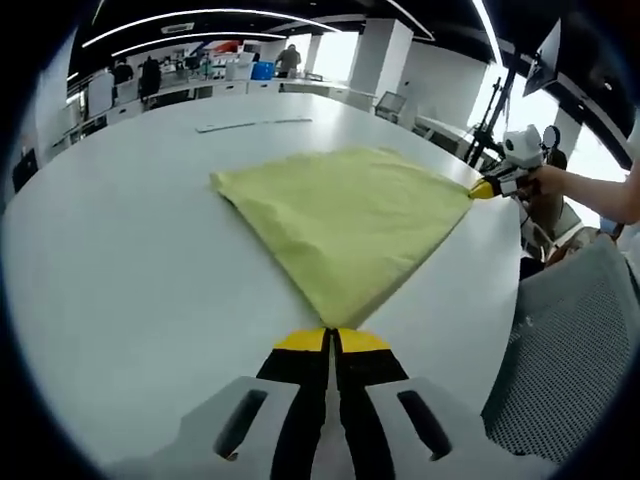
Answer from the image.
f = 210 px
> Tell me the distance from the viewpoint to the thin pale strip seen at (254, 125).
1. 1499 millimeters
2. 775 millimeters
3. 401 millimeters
3.
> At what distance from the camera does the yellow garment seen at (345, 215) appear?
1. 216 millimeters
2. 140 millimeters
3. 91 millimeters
1.
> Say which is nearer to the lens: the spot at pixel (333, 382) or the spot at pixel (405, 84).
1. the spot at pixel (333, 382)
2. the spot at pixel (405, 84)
1.
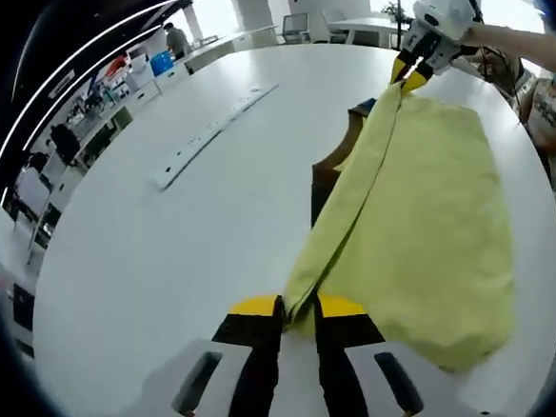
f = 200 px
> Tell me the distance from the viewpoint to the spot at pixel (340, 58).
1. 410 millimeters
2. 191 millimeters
1.
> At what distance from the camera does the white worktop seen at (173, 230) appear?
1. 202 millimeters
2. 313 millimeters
1.
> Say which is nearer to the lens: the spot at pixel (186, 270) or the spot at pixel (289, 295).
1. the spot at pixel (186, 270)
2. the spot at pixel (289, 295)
2.
